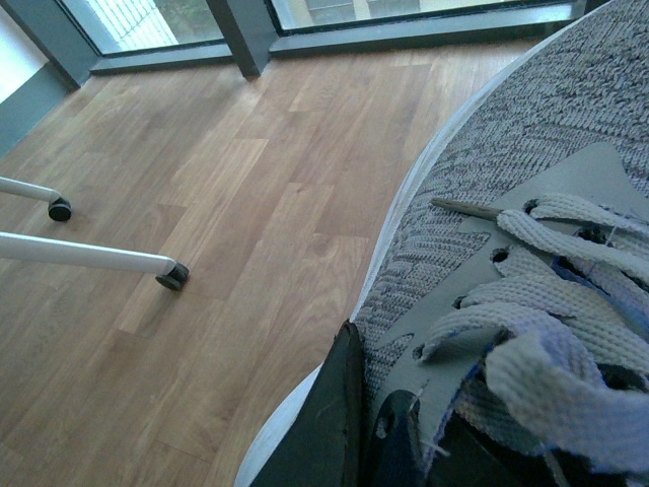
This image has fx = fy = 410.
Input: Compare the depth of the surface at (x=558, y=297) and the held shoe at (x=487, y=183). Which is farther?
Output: the held shoe at (x=487, y=183)
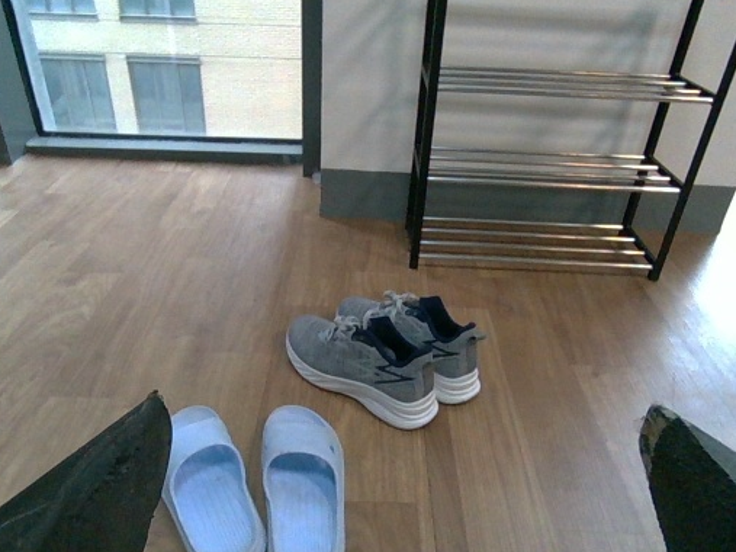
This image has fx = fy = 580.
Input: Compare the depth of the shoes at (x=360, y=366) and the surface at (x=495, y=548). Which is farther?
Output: the shoes at (x=360, y=366)
